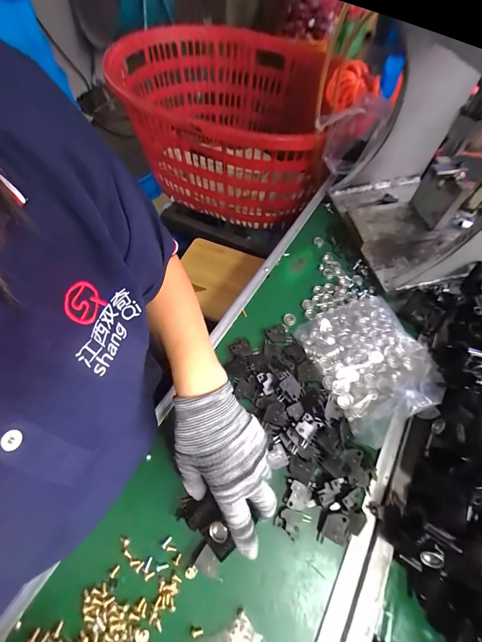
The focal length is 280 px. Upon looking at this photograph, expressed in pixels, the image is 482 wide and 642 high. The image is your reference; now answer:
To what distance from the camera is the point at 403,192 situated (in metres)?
0.557

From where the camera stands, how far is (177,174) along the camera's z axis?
0.755 m

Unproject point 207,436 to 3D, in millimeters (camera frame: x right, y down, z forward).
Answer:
(-30, 103, 252)

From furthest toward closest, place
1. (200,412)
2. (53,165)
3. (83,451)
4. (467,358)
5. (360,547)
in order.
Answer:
(467,358)
(360,547)
(200,412)
(83,451)
(53,165)

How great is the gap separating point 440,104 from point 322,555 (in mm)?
619

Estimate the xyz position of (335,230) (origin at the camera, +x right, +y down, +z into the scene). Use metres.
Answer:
(0.175, -0.168, 0.527)

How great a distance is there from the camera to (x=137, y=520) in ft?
1.004

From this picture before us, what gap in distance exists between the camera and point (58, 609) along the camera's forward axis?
269 millimetres

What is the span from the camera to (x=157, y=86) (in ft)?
2.720

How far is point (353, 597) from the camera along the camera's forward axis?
28.0 cm

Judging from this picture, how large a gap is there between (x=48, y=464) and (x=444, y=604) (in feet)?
1.208

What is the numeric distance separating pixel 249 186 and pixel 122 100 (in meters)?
0.346

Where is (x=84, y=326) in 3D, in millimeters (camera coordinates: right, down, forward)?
(-108, 4, 196)

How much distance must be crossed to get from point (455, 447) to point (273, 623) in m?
0.248

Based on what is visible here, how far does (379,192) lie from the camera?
1.834 feet

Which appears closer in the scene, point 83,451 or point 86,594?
point 83,451

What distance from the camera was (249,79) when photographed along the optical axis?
0.889 metres

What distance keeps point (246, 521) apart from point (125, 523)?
147 millimetres

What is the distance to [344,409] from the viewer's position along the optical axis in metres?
0.361

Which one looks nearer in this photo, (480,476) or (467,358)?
(480,476)

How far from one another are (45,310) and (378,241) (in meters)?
0.487

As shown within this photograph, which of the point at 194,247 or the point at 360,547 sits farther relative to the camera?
the point at 194,247

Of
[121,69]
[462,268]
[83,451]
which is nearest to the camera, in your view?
[83,451]
